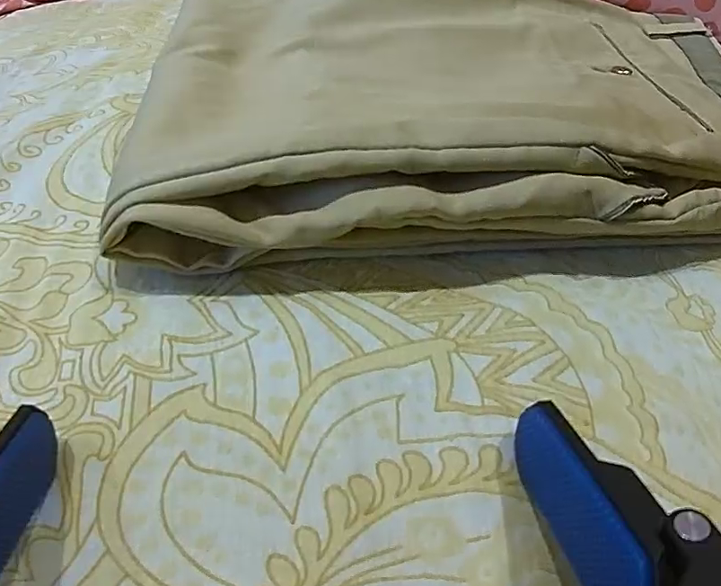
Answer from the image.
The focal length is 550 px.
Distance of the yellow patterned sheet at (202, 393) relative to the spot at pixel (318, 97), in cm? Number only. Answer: 11.6
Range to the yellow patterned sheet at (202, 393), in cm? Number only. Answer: 11.9
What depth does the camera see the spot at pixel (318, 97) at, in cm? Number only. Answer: 18.7
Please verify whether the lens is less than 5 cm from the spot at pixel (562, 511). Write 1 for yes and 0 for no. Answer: 0
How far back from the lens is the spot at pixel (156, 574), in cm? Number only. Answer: 8.9
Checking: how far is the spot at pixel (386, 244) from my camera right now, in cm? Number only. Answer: 15.0
